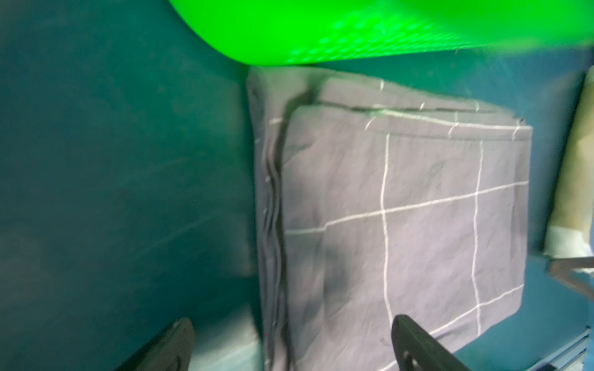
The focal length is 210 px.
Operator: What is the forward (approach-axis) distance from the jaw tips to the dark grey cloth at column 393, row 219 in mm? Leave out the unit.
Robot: 41
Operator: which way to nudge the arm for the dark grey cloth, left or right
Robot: right
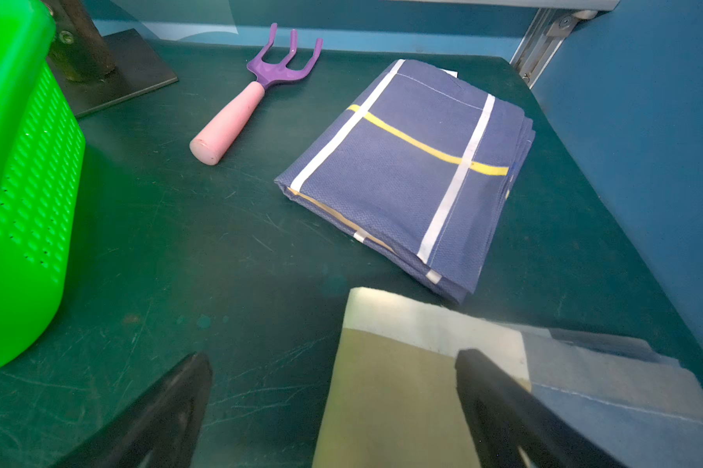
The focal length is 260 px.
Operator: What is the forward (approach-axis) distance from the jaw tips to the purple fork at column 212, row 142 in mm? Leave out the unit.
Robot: 176
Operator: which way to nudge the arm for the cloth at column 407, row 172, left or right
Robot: right
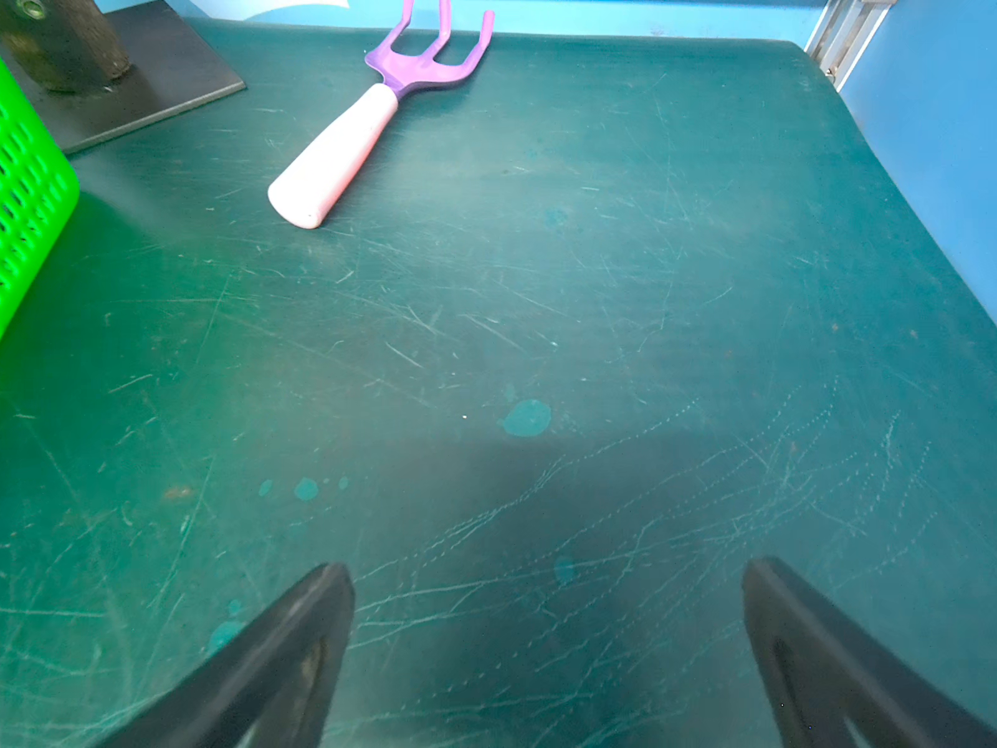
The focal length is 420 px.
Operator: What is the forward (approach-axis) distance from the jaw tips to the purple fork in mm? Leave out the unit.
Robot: 162
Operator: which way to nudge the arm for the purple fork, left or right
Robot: left
